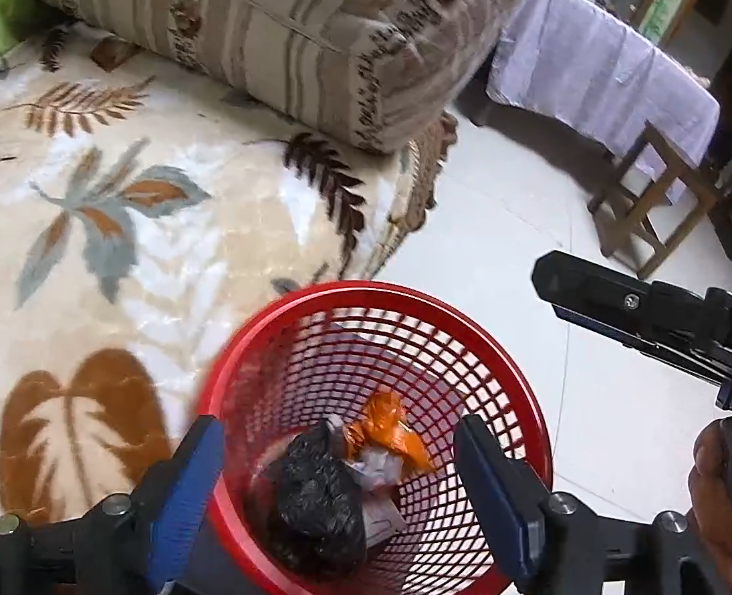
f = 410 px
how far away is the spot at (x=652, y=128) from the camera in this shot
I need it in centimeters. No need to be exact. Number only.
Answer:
117
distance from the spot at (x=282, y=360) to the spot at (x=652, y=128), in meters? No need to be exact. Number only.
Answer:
1.60
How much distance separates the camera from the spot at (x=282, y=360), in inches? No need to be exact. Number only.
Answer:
10
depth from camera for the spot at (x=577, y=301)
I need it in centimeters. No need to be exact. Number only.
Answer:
13
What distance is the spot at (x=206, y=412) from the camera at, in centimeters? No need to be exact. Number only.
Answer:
18
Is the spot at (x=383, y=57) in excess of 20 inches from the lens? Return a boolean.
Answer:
False
